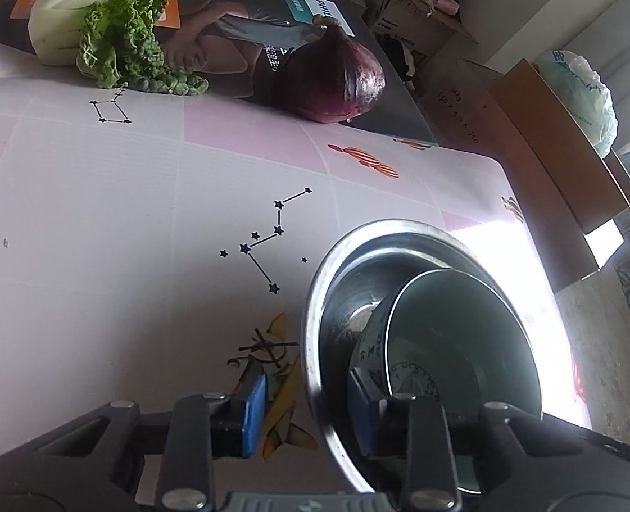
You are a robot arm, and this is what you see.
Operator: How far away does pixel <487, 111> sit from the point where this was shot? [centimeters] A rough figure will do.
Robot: 85 cm
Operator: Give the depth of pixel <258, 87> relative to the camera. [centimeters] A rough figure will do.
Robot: 39 cm
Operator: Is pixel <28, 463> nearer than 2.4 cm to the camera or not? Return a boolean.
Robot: false
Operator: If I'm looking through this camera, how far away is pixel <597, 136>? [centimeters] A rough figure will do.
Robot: 76 cm
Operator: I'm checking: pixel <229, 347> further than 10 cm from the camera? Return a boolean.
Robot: true
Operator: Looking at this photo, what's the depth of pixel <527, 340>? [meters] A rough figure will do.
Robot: 0.20 m
